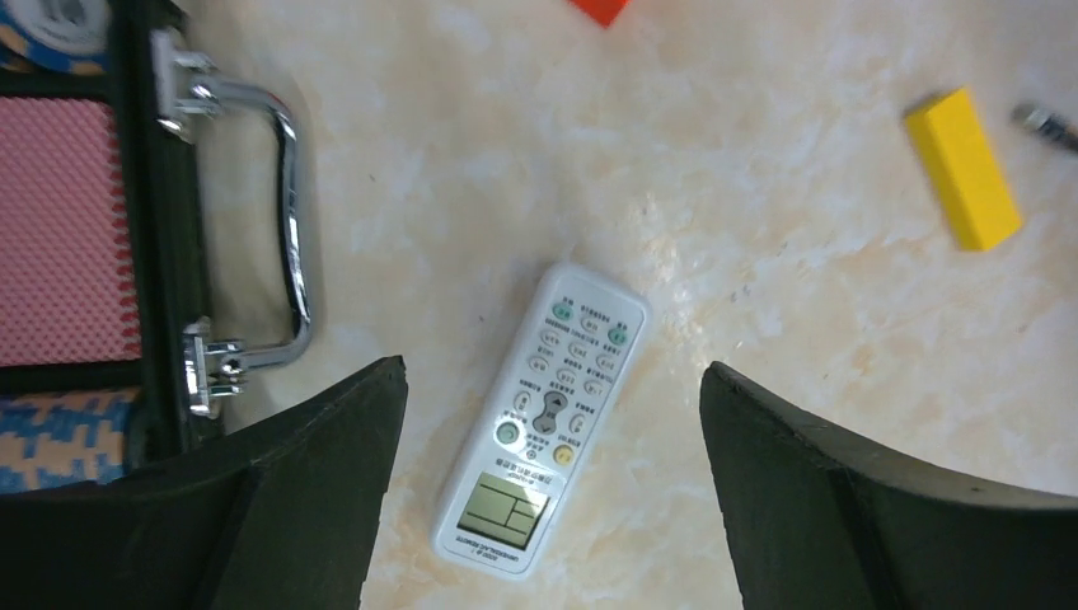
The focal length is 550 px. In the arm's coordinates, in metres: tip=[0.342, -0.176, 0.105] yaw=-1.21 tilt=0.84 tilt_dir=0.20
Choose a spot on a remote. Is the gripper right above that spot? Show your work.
Remote: at (577, 342)
Going straight down, the gripper lands at: (518, 345)
Error right in the picture ≈ 0.025 m
Error up in the picture ≈ 0.001 m
Picture right, in the arm's axes = (cos(yaw), sin(yaw)) = (cos(-1.21), sin(-1.21)) = (0.353, -0.936)
Picture up, in the arm's axes = (-sin(yaw), cos(yaw)) = (0.936, 0.353)
Move = error right × picture right + error up × picture up = 0.025 × (0.353, -0.936) + 0.001 × (0.936, 0.353) = (0.010, -0.023) m
Goal = tip + move = (0.342, -0.176) + (0.010, -0.023) = (0.352, -0.199) m
Length of the move = √(0.010² + (-0.023)²) = 0.025 m
Lined up (within 0.02 m)? 0.025 ≥ 0.02, so no
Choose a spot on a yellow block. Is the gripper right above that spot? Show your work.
Yellow block: at (945, 130)
Going straight down, the gripper lands at: (518, 345)
Error right in the picture ≈ 0.201 m
Error up in the picture ≈ 0.095 m
Picture right, in the arm's axes = (cos(yaw), sin(yaw)) = (cos(-1.21), sin(-1.21)) = (0.353, -0.936)
Picture up, in the arm's axes = (-sin(yaw), cos(yaw)) = (0.936, 0.353)
Move = error right × picture right + error up × picture up = 0.201 × (0.353, -0.936) + 0.095 × (0.936, 0.353) = (0.160, -0.155) m
Goal = tip + move = (0.342, -0.176) + (0.160, -0.155) = (0.502, -0.331) m
Length of the move = √(0.160² + (-0.155)²) = 0.223 m
Lined up (within 0.02 m)? 0.223 ≥ 0.02, so no
